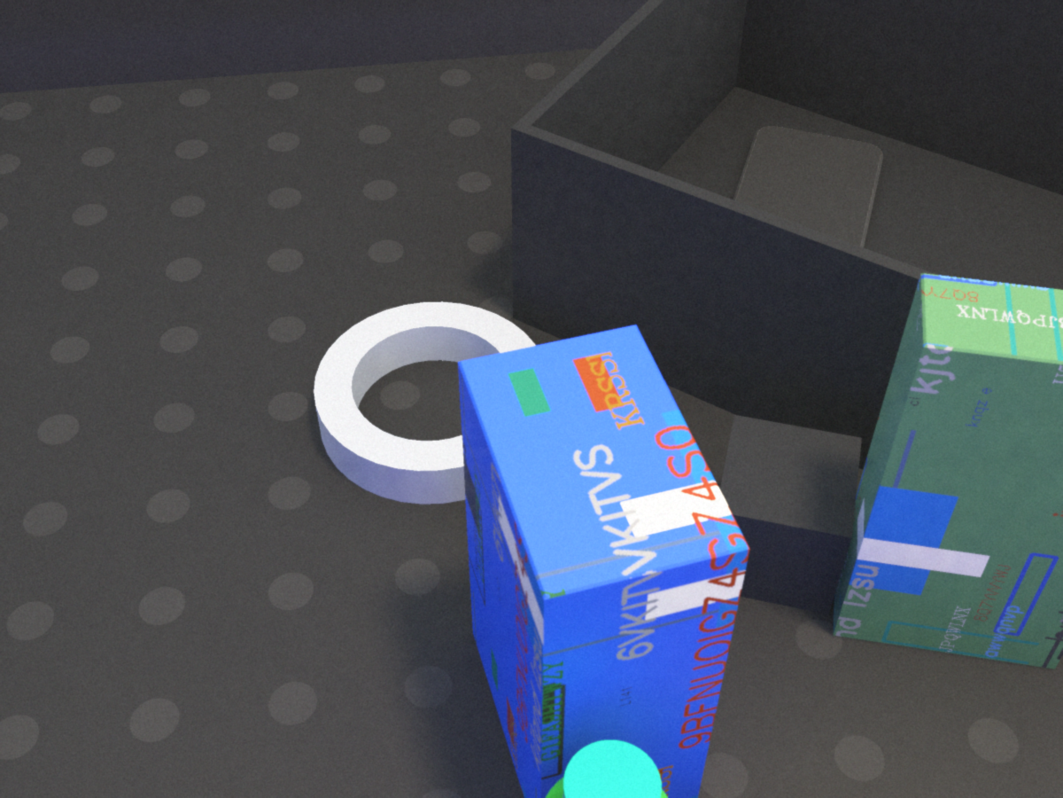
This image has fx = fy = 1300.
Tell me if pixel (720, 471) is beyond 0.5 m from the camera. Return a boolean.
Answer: true
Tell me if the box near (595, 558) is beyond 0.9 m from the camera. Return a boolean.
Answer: false
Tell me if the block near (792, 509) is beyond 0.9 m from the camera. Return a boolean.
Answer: false
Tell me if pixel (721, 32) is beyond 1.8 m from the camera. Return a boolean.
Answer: false
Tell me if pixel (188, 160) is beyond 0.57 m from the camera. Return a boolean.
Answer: true
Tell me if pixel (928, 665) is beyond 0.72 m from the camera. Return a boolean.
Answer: false
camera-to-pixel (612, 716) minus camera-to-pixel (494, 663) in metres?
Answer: -0.073 m
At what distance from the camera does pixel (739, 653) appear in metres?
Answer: 0.544 m
